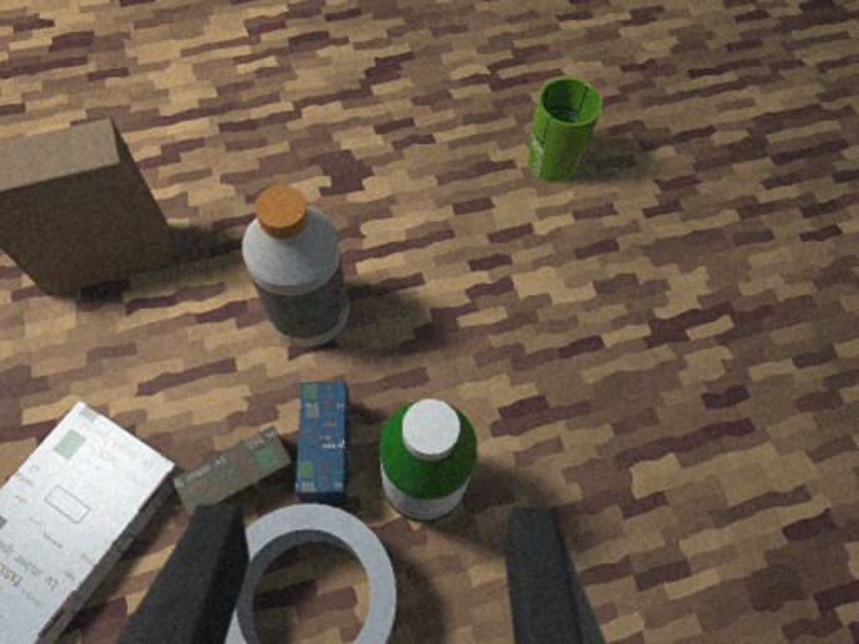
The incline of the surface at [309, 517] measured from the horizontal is 0 degrees.
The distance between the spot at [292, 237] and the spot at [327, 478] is 15.1 cm.
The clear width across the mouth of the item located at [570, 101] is 4.5 cm.
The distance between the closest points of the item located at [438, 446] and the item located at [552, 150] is 24.4 cm.
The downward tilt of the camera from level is 64 degrees.
